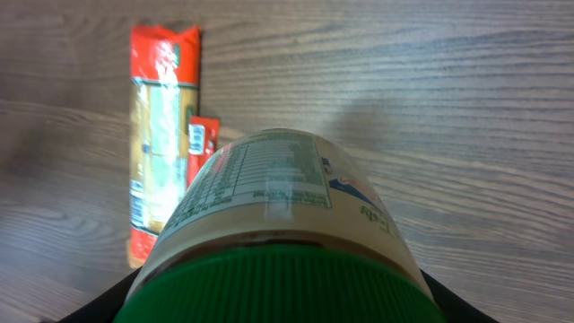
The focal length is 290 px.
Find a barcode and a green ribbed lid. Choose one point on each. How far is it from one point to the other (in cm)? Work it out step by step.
Barcode: pixel (195, 128), depth ~ 33.1 cm
Green ribbed lid: pixel (278, 283), depth ~ 5.2 cm
Gap across the image ~ 11.5 cm
Depth gap = 33.1 - 5.2 = 27.9 cm
Distance = sqrt(gap across the image**2 + depth gap**2) = sqrt(11.5**2 + 27.9**2) = 30.2 cm
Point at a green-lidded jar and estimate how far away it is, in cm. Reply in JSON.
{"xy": [282, 250], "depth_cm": 5.8}
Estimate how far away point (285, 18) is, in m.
0.30
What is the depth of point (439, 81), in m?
0.27
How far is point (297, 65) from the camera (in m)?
0.31
